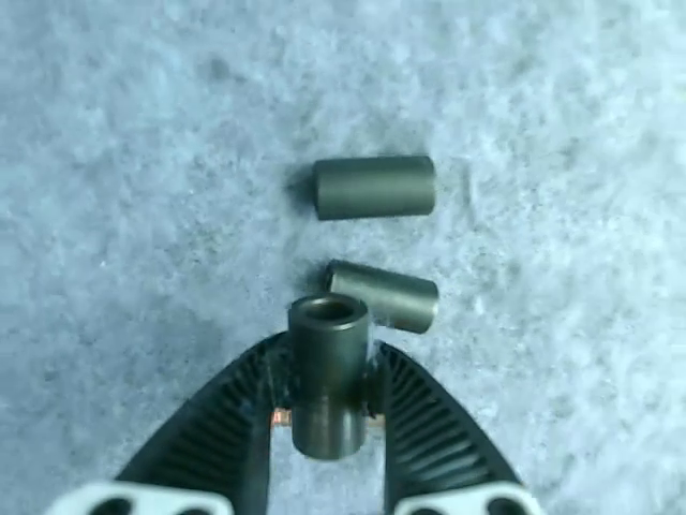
Operator: How much distance separates the camera from the spot at pixel (174,117), in cm?
Robot: 14 centimeters
Operator: Could you estimate how far the sleeve @ (327,387) is from the camera, in cm?
Robot: 11 centimeters
Operator: Depth reading at the spot at pixel (118,359), in cm?
Robot: 15 centimeters
Operator: Can you tell how far the spot at pixel (208,264) is from the camera, in cm?
Robot: 15 centimeters
Operator: Depth reading at the grey carpet @ (130,161), in cm?
Robot: 14 centimeters
Operator: Between the spot at pixel (292,113) and the spot at pixel (226,374), which is at greater depth?
Robot: the spot at pixel (292,113)
Operator: Tell me how far into the scene the spot at pixel (608,253) sits, measured from the camera. Measure in cm.
Robot: 17 centimeters
